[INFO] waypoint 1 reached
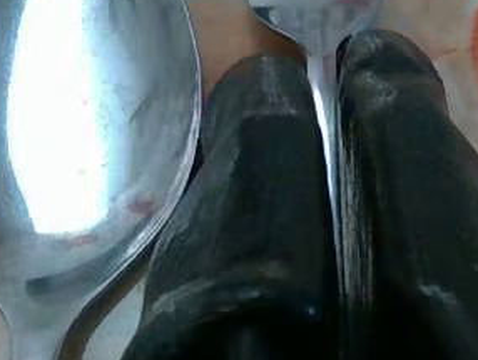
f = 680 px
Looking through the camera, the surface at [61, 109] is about 9.7 centimeters away.
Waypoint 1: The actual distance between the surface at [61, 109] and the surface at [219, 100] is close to 2.3 centimeters.
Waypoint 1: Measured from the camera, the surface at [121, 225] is 9.5 centimeters away.
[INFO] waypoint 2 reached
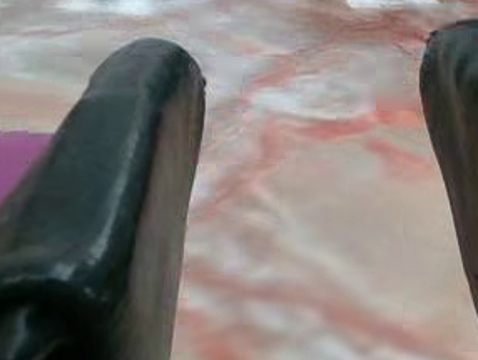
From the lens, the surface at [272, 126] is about 43.9 centimeters away.
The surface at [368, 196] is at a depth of 36.5 centimeters.
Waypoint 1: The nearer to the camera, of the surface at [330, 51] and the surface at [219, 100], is the surface at [219, 100].
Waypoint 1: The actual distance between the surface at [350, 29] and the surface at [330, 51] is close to 0.7 centimeters.
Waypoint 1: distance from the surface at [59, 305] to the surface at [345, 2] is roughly 7.4 centimeters
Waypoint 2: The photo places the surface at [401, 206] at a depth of 35.6 centimeters.
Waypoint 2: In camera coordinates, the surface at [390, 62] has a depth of 53.6 centimeters.
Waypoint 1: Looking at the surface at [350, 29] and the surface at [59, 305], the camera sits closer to the surface at [59, 305].
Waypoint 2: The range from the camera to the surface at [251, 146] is 41.5 centimeters.
